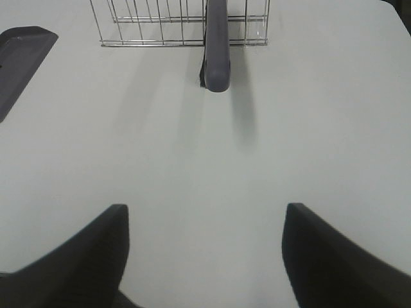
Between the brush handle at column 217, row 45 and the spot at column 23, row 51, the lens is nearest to the brush handle at column 217, row 45.
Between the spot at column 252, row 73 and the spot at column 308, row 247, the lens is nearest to the spot at column 308, row 247.
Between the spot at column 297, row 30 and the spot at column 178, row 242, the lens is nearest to the spot at column 178, row 242.
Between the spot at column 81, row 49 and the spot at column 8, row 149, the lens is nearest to the spot at column 8, row 149.
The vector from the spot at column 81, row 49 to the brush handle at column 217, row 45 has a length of 334 millimetres.
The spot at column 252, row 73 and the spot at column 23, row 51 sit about 412 millimetres from each other.
